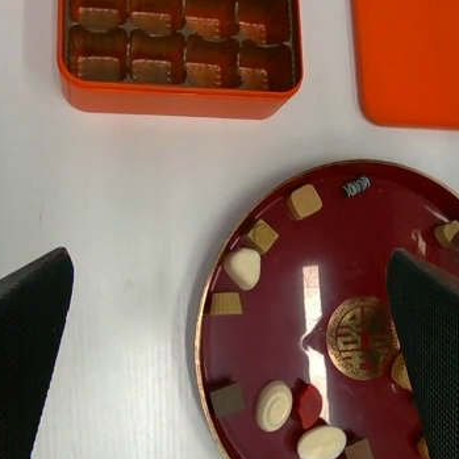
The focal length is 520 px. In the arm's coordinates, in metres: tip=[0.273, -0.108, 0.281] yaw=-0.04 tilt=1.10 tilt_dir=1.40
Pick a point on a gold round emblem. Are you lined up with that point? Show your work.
Gold round emblem: at (361, 329)
Spot straight below the gripper: (143, 291)
Error right in the image ≈ 0.183 m
Error up in the image ≈ -0.031 m
Image right, in the arm's axes = (cos(yaw), sin(yaw)) = (cos(-0.04), sin(-0.04)) = (0.999, -0.040)
Image up, in the arm's axes = (-sin(yaw), cos(yaw)) = (0.040, 0.999)
Move = error right × image right + error up × image up = 0.183 × (0.999, -0.040) + (-0.031) × (0.040, 0.999) = (0.182, -0.038) m
Target = tip + move = (0.273, -0.108) + (0.182, -0.038) = (0.455, -0.146) m
Length of the move = √(0.182² + (-0.038)²) = 0.186 m
Lined up (within 0.02 m)? 0.186 ≥ 0.02, so no
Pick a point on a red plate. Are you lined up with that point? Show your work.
Red plate: at (325, 261)
Spot straight below the gripper: (143, 291)
Error right in the image ≈ 0.152 m
Error up in the image ≈ 0.027 m
Image right, in the arm's axes = (cos(yaw), sin(yaw)) = (cos(-0.04), sin(-0.04)) = (0.999, -0.040)
Image up, in the arm's axes = (-sin(yaw), cos(yaw)) = (0.040, 0.999)
Move = error right × image right + error up × image up = 0.152 × (0.999, -0.040) + 0.027 × (0.040, 0.999) = (0.153, 0.021) m
Target = tip + move = (0.273, -0.108) + (0.153, 0.021) = (0.426, -0.087) m
Length of the move = √(0.153² + 0.021²) = 0.154 m
Lined up (within 0.02 m)? 0.154 ≥ 0.02, so no
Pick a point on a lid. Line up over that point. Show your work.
Lid: at (439, 57)
Spot straight below the gripper: (143, 291)
Error right in the image ≈ 0.279 m
Error up in the image ≈ 0.229 m
Image right, in the arm's axes = (cos(yaw), sin(yaw)) = (cos(-0.04), sin(-0.04)) = (0.999, -0.040)
Image up, in the arm's axes = (-sin(yaw), cos(yaw)) = (0.040, 0.999)
Move = error right × image right + error up × image up = 0.279 × (0.999, -0.040) + 0.229 × (0.040, 0.999) = (0.288, 0.218) m
Target = tip + move = (0.273, -0.108) + (0.288, 0.218) = (0.561, 0.110) m
Length of the move = √(0.288² + 0.218²) = 0.361 m
Lined up before the move (within 0.02 m)? 0.361 ≥ 0.02, so no
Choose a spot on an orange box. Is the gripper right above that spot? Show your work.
Orange box: at (191, 30)
Spot straight below the gripper: (143, 291)
Error right in the image ≈ 0.025 m
Error up in the image ≈ 0.200 m
Image right, in the arm's axes = (cos(yaw), sin(yaw)) = (cos(-0.04), sin(-0.04)) = (0.999, -0.040)
Image up, in the arm's axes = (-sin(yaw), cos(yaw)) = (0.040, 0.999)
Move = error right × image right + error up × image up = 0.025 × (0.999, -0.040) + 0.200 × (0.040, 0.999) = (0.033, 0.199) m
Target = tip + move = (0.273, -0.108) + (0.033, 0.199) = (0.306, 0.091) m
Length of the move = √(0.033² + 0.199²) = 0.202 m
Lined up (within 0.02 m)? 0.202 ≥ 0.02, so no
